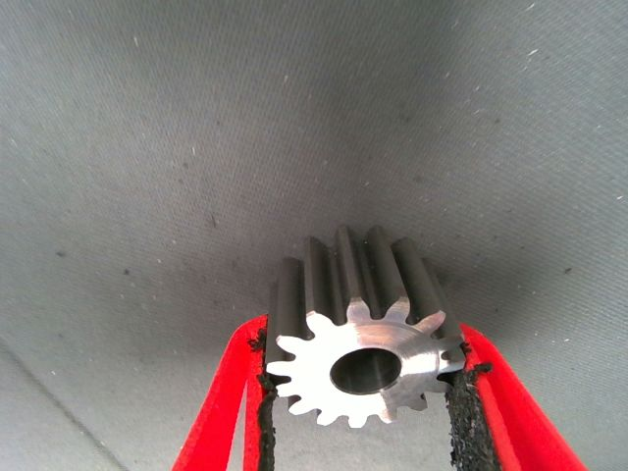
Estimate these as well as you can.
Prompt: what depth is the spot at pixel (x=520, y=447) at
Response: ~2.5 inches

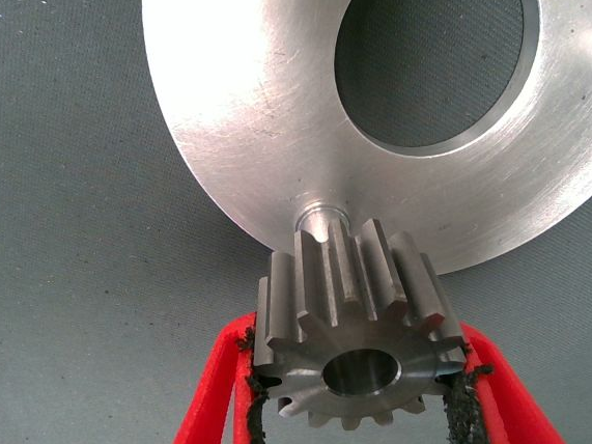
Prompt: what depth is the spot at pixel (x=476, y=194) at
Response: ~4.7 inches

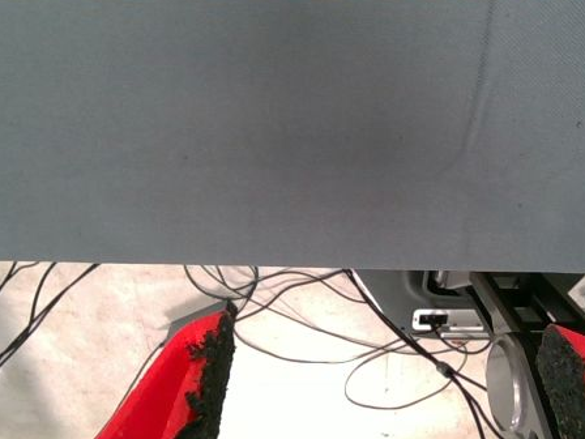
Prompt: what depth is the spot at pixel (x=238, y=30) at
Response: ~8.0 inches

